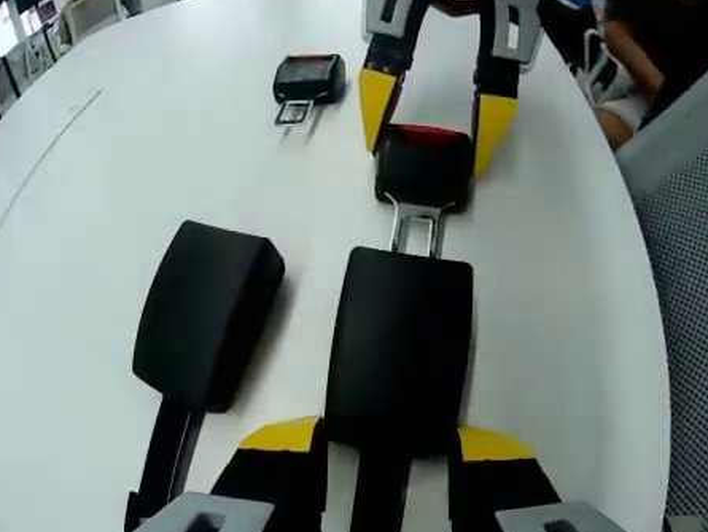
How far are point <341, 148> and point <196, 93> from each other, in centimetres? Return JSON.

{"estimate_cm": 16.0}

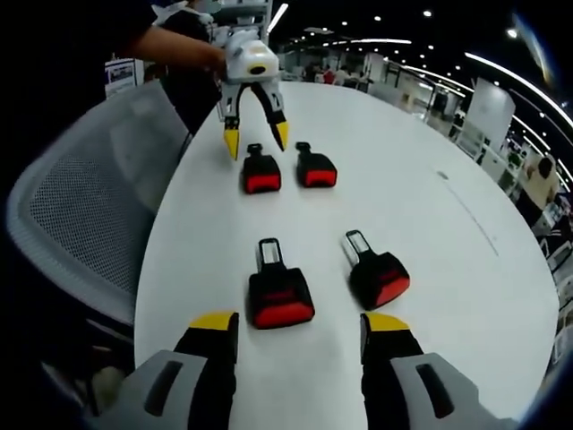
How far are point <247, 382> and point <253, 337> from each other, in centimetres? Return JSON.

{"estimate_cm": 4.3}

